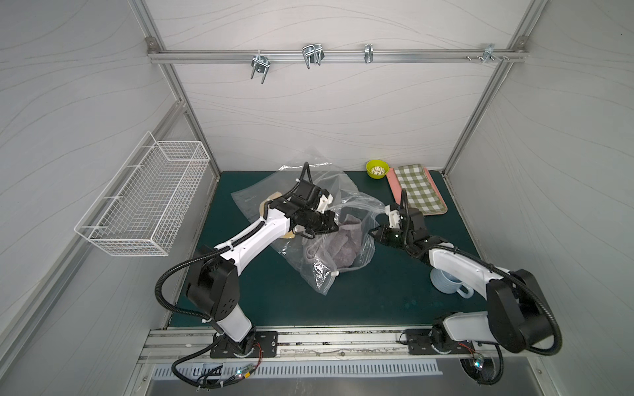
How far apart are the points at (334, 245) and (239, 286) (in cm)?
43.2
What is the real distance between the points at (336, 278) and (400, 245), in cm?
22.8
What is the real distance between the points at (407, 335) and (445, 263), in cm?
33.3
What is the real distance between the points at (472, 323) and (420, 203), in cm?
61.5
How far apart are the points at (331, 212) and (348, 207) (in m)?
0.08
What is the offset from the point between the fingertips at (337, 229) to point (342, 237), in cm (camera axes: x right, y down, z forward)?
1.8, 3.3, 3.1
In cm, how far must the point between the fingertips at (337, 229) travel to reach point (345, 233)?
5.3
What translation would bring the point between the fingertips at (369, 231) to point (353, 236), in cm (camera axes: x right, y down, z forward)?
-5.7, 1.7, -0.6
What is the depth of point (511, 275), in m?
0.47
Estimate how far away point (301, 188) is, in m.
0.68
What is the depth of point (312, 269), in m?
0.81
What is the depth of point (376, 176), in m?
1.20
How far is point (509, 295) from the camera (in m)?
0.44
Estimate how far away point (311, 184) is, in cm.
67.0
